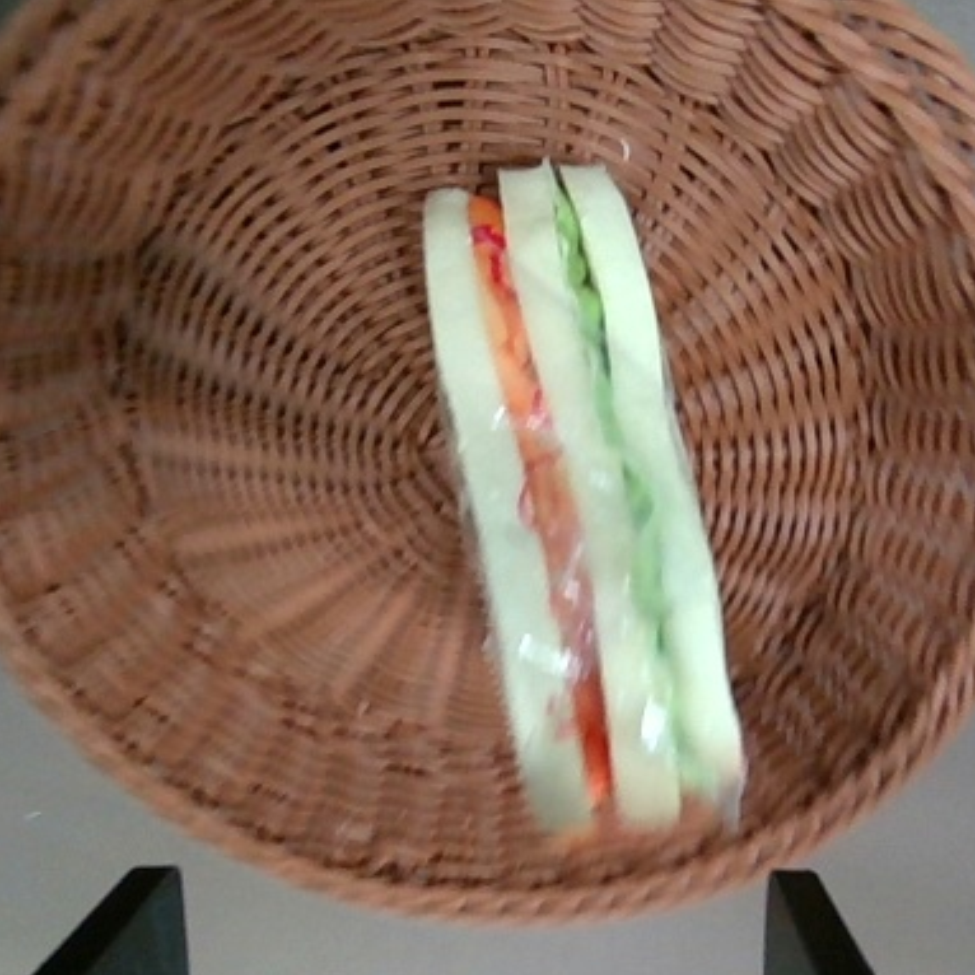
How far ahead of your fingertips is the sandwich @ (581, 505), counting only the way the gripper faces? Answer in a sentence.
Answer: In the gripper's forward direction, the gap from the tips to the sandwich @ (581, 505) measures 2.2 inches.
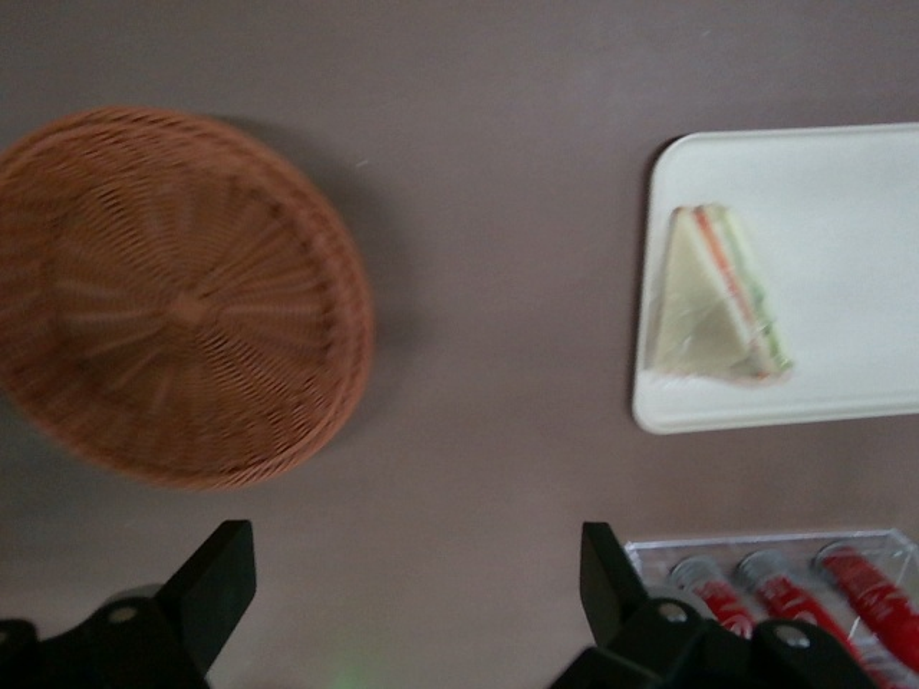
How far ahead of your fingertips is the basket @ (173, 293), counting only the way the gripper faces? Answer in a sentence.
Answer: In the gripper's forward direction, the gap from the tips to the basket @ (173, 293) measures 11.4 inches.
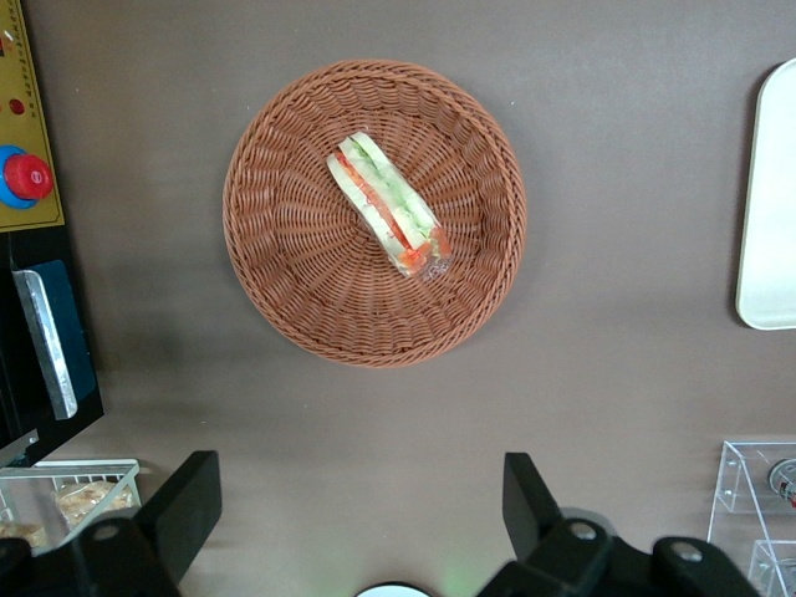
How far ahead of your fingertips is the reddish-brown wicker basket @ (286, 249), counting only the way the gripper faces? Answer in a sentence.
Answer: In the gripper's forward direction, the gap from the tips to the reddish-brown wicker basket @ (286, 249) measures 14.6 inches.
